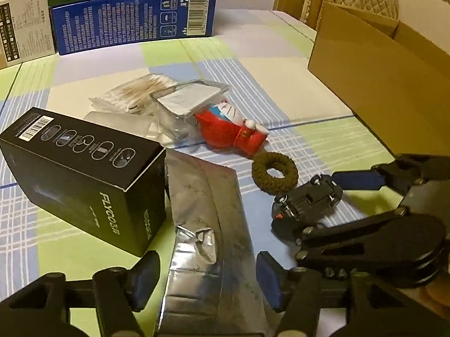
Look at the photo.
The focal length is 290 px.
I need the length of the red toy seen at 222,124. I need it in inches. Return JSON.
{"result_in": 2.6}
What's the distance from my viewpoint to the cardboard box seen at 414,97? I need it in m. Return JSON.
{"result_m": 0.257}
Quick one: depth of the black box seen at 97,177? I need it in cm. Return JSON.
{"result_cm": 15.2}
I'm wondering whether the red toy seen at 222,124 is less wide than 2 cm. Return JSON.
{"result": false}
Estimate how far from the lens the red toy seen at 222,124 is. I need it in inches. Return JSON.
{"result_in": 10.4}
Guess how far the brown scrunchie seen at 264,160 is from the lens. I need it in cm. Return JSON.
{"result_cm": 27.1}
